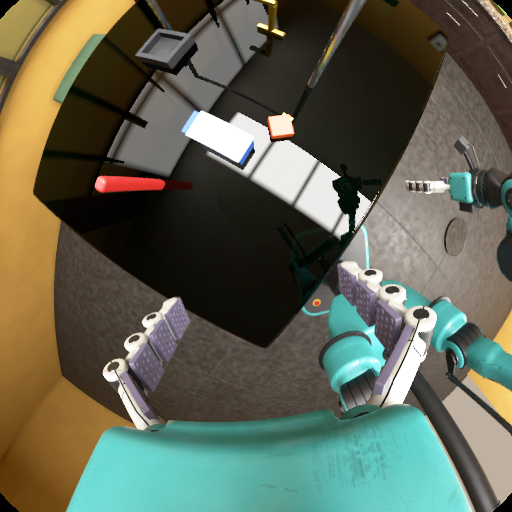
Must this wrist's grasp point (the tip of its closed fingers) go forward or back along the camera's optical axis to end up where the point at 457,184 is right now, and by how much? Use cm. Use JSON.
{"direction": "forward", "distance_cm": 8.3}

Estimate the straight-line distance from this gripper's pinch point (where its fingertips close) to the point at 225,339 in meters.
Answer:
1.60

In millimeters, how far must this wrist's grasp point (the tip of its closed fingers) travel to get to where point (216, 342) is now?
1642

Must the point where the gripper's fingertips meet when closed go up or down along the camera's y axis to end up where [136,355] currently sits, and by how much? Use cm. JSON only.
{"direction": "down", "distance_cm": 2.2}

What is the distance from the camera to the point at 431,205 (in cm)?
124.3

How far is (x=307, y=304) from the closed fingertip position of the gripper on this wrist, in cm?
114.6

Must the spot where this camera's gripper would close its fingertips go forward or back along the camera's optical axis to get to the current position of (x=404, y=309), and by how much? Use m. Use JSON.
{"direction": "back", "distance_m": 0.071}

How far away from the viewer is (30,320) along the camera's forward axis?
3.885ft

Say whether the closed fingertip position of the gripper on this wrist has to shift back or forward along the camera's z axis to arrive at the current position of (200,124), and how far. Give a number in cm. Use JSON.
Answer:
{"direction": "forward", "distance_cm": 25.3}

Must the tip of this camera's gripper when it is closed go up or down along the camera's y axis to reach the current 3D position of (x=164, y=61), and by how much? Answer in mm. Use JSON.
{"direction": "up", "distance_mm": 571}

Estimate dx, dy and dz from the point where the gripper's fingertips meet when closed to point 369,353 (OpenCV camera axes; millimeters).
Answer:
(287, 220, 295)

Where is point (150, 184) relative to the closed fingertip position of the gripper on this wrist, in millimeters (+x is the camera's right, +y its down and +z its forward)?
(-251, -197, 286)

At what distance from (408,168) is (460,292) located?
153.8 centimetres

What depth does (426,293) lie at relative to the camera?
1.47 m

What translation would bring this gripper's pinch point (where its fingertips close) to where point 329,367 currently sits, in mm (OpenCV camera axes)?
(193, 268, 334)

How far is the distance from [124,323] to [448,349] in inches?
84.60

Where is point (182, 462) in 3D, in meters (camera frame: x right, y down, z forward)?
(-0.015, 0.042, 0.026)

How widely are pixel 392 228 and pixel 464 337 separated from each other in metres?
1.14

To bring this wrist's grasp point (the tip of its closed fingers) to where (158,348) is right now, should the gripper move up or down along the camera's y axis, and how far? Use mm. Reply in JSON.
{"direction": "down", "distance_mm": 26}

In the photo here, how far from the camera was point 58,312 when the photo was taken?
1.61m
